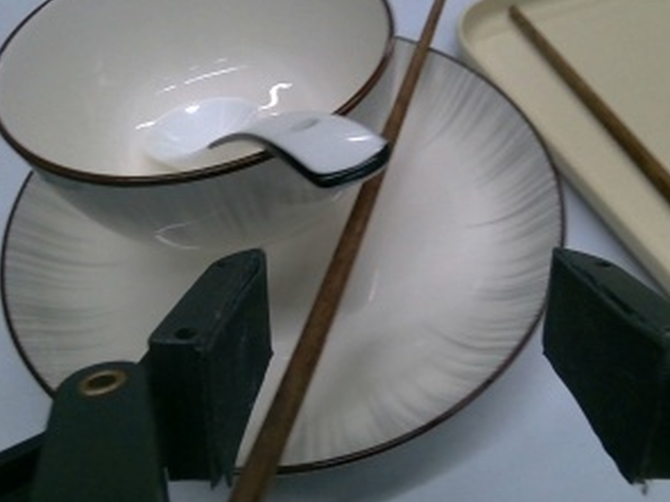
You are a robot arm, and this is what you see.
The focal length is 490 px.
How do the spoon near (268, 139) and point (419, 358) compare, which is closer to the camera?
spoon near (268, 139)
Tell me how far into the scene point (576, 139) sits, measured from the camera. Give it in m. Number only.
0.206
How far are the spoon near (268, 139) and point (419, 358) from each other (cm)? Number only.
8.4
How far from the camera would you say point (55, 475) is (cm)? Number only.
5.3
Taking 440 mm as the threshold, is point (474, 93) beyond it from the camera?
no
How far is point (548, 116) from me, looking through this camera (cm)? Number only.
21.4
